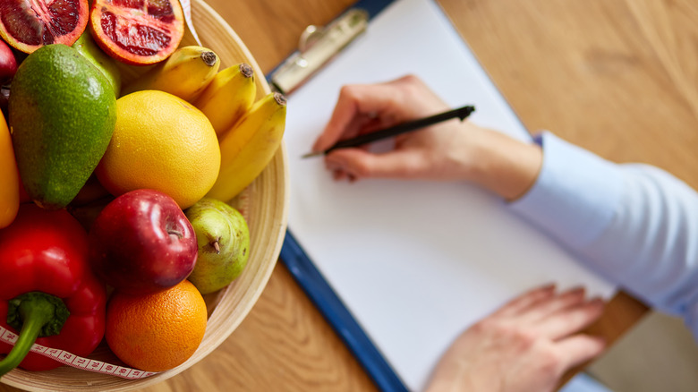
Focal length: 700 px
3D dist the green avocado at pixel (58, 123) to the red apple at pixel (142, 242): 9.4 cm.
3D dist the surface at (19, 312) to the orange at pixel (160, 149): 14.3 cm.
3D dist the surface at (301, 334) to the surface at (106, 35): 33.0 cm.
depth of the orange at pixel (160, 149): 49.2 cm.
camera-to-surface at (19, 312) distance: 46.8 cm.
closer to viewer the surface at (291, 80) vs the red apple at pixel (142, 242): The red apple at pixel (142, 242).
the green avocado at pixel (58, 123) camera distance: 45.4 cm.
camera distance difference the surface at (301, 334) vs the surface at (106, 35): 16.5 cm.
